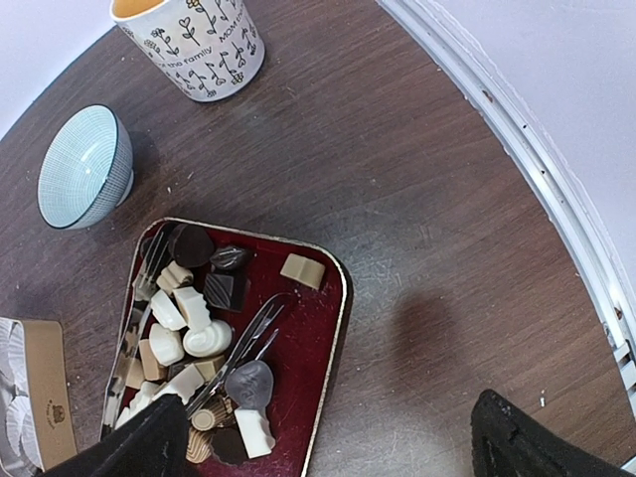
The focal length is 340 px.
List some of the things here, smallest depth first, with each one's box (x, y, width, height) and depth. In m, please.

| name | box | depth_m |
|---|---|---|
| white chocolate | [152, 364, 53, 41] | 0.186 |
| metal tongs | [186, 293, 104, 125] | 0.191 |
| white chocolate | [235, 407, 41, 52] | 0.193 |
| dark chocolate | [212, 427, 36, 39] | 0.194 |
| white chocolate | [174, 286, 38, 47] | 0.210 |
| white chocolate | [149, 323, 36, 44] | 0.211 |
| white patterned mug | [110, 0, 155, 102] | 0.212 |
| white chocolate | [150, 289, 37, 42] | 0.212 |
| red tray | [122, 218, 230, 259] | 0.215 |
| caramel-colored chocolate | [139, 339, 28, 42] | 0.215 |
| white chocolate | [183, 320, 50, 38] | 0.216 |
| dark chocolate | [203, 272, 46, 40] | 0.218 |
| white chocolate | [156, 261, 38, 34] | 0.223 |
| dark chocolate | [169, 224, 46, 45] | 0.226 |
| dark chocolate | [210, 244, 43, 27] | 0.227 |
| light blue bowl | [38, 105, 96, 125] | 0.265 |

